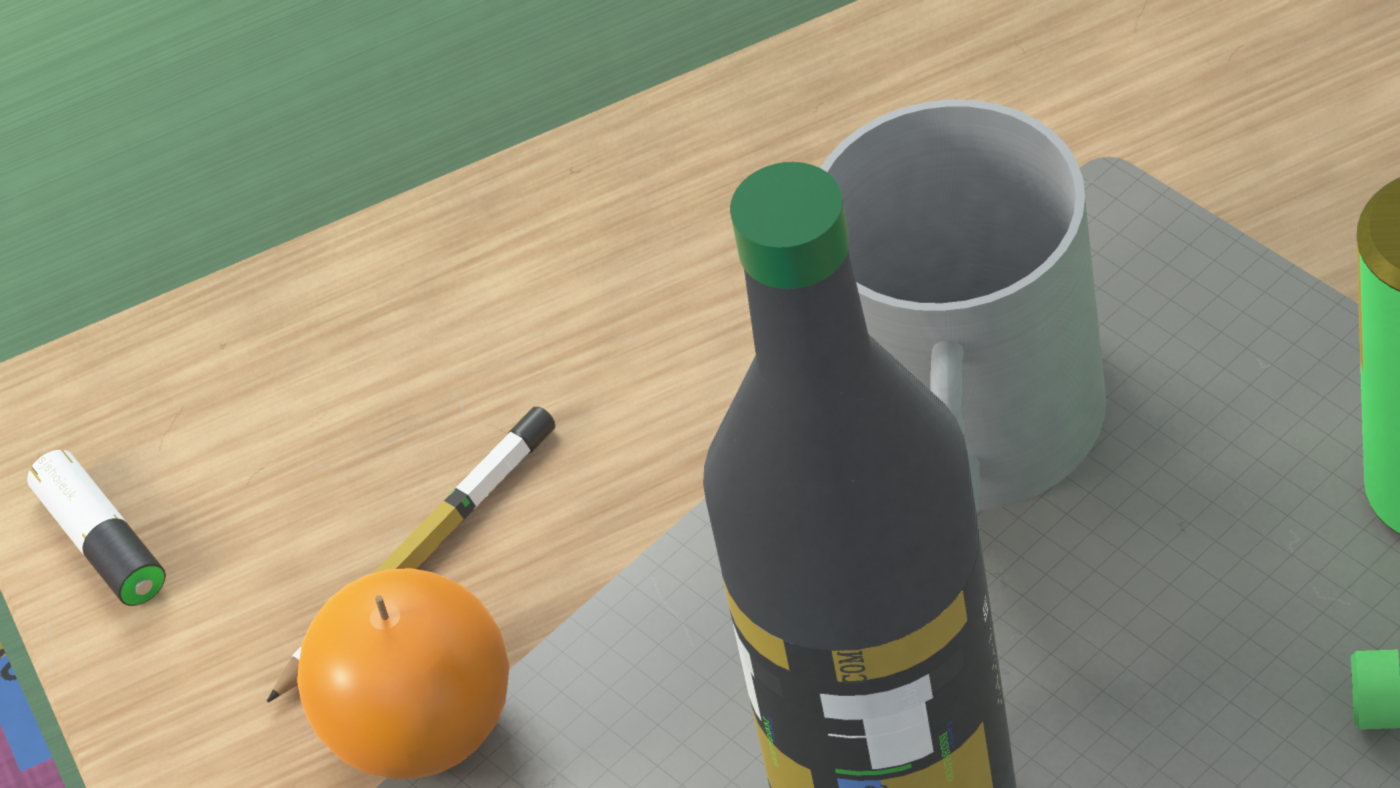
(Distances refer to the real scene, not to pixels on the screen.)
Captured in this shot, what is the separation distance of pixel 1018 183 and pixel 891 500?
0.266 metres

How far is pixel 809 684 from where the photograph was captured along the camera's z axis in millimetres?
1273

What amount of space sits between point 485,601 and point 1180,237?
27.6 cm

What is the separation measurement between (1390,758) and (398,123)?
0.529 meters

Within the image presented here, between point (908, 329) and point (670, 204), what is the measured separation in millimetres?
197

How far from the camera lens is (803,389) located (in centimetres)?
119.8

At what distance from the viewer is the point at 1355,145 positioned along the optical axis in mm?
1546

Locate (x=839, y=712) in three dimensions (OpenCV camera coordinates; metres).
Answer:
(0.041, 0.093, 1.280)

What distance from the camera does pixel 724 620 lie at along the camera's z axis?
145.4 centimetres

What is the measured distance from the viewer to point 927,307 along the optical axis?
138.9 cm

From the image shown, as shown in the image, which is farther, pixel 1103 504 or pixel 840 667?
pixel 1103 504

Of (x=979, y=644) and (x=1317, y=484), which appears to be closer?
(x=979, y=644)

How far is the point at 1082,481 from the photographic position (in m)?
1.470

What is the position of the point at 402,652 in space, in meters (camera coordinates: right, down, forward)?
(-0.094, 0.082, 1.388)

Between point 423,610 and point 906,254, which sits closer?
point 423,610

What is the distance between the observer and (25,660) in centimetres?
185.9

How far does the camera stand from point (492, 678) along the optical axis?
1.403 metres
